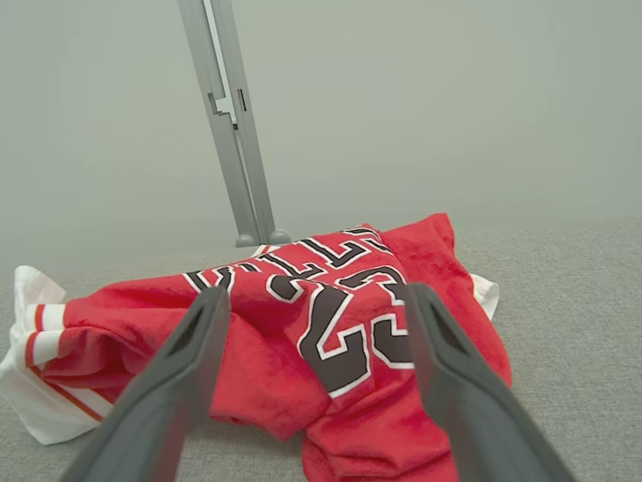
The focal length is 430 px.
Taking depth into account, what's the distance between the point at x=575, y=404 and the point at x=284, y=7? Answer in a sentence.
A string stretched from the point at x=575, y=404 to the point at x=284, y=7 would measure 24.9 inches.
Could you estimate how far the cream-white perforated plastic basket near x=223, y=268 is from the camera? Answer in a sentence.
The camera can't see the cream-white perforated plastic basket from here.
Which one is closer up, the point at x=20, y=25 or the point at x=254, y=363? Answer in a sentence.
From the camera's viewpoint, the closer of the point at x=20, y=25 and the point at x=254, y=363 is the point at x=254, y=363.
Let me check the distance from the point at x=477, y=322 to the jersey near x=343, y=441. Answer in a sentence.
The segment joining the point at x=477, y=322 and the jersey near x=343, y=441 has a length of 4.5 inches.
